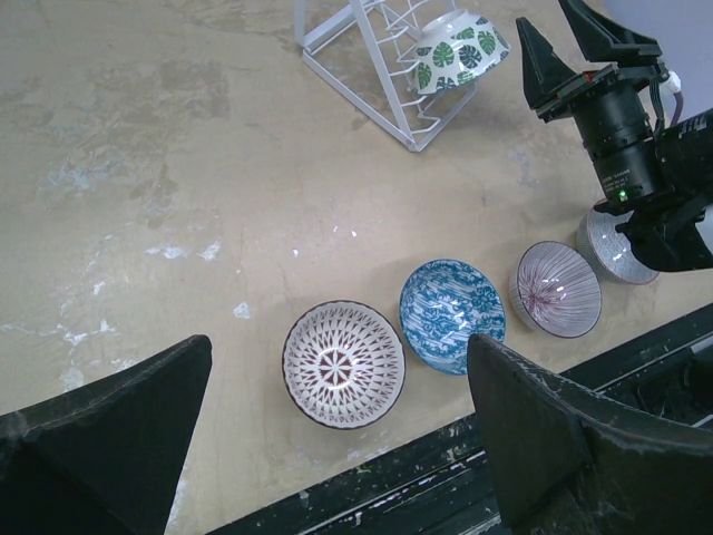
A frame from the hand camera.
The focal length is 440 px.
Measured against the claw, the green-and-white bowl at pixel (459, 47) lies right.
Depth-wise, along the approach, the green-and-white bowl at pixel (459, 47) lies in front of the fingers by 40 centimetres.
